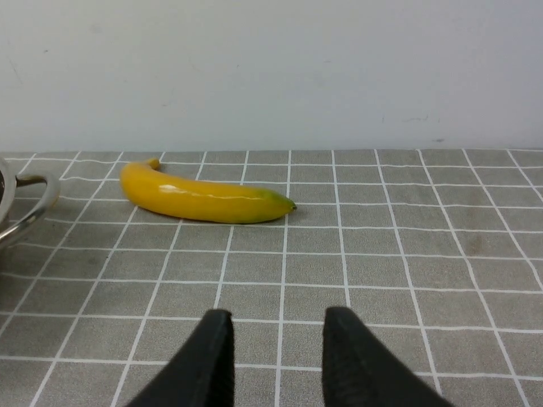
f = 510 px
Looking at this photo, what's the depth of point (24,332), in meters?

0.357

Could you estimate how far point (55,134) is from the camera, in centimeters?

59.5

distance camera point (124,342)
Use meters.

0.347

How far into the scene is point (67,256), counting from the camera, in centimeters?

43.0

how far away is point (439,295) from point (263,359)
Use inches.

5.5

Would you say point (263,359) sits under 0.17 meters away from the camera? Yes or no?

no

